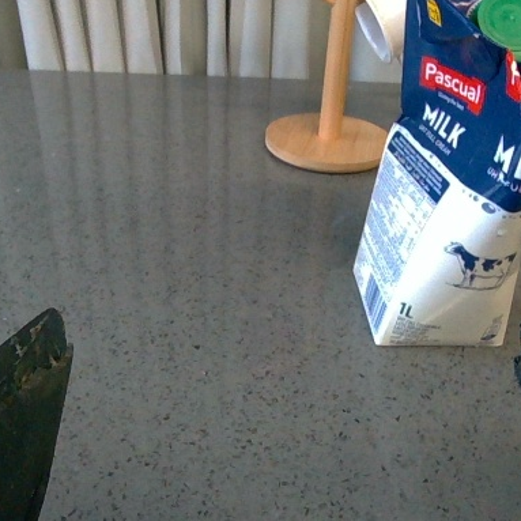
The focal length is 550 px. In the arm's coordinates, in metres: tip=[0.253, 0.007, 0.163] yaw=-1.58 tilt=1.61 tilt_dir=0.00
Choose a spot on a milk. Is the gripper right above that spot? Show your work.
Milk: pixel (463, 161)
Where the gripper would land: below the picture
Offset right in the picture ~ 0.096 m
Offset up in the picture ~ 0.149 m
Picture right, in the arm's axes = (cos(yaw), sin(yaw)) = (cos(-1.58), sin(-1.58)) = (-0.009, -1.000)
Picture up, in the arm's axes = (-sin(yaw), cos(yaw)) = (1.000, -0.009)
Move = offset right * picture right + offset up * picture up = 0.096 * (-0.009, -1.000) + 0.149 * (1.000, -0.009) = (0.148, -0.097) m
Target = tip + move = (0.253, 0.007) + (0.148, -0.097) = (0.401, -0.090) m
Distance to move = sqrt(0.148**2 + (-0.097)**2) = 0.177 m
Lined up (within 0.02 m)? 0.177 >= 0.02, so no
